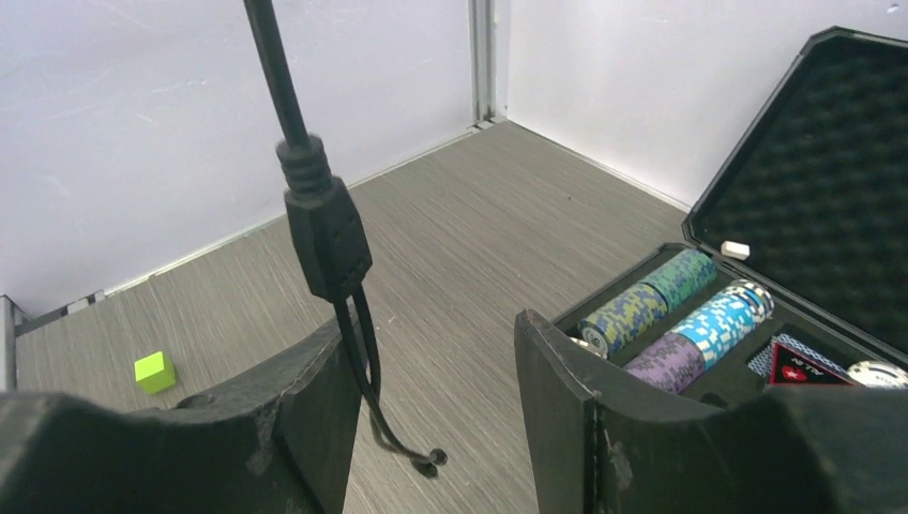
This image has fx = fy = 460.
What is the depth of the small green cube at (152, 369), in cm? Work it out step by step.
Real span ≈ 3.4 cm
Endpoints: (147, 357), (162, 390)
Span in pixels = √((162 − 147)² + (390 − 357)²) = 36 px
Depth = focal length × real span ÷ span in pixels = 460 × 3.4 ÷ 36 = 43.4 cm
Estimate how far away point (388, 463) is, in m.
0.370
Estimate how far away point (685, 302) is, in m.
0.398
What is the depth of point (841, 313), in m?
0.376
